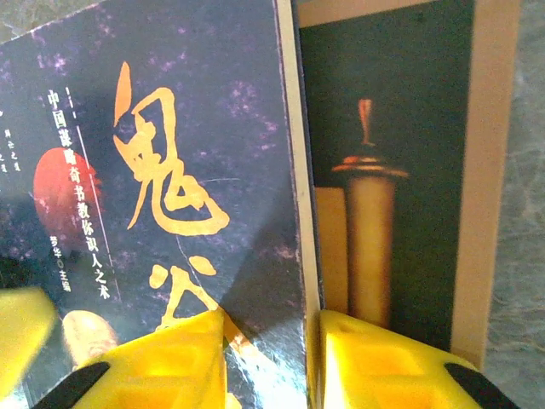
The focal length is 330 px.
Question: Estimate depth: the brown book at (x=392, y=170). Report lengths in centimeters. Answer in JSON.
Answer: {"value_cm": 7.4}

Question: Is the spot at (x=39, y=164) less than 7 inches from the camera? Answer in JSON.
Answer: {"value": true}

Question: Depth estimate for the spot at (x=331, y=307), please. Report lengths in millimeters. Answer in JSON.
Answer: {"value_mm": 90}

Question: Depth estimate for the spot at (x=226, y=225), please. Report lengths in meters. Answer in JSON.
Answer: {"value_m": 0.084}

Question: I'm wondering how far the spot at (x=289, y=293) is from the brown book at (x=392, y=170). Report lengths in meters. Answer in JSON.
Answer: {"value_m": 0.037}

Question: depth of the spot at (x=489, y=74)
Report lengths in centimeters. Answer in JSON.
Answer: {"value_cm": 6.2}

